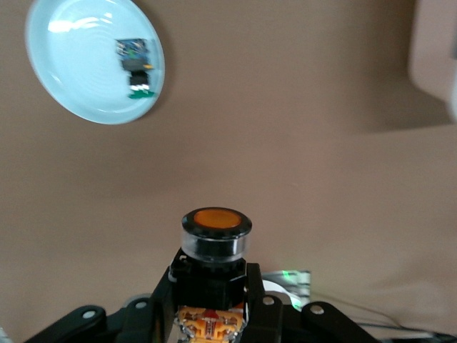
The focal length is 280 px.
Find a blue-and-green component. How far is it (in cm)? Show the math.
Pixel: (132, 50)
Opposite edges: (126, 70), (150, 64)
Span in pixels = sqrt((150 - 126)^2 + (70 - 64)^2) = 25 px
Actual span: about 3.4 cm
Depth = focal length * actual span / span in pixels = 280 * 3.4 / 25 = 38.1 cm
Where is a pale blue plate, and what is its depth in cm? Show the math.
Pixel: (72, 35)
Opposite edges: (31, 62), (163, 62)
Span in pixels = 163 - 31 = 132 px
Actual span: about 18.7 cm
Depth = focal length * actual span / span in pixels = 280 * 18.7 / 132 = 39.7 cm
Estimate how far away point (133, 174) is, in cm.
48.7
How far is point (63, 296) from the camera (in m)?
0.642
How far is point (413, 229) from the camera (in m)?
0.527
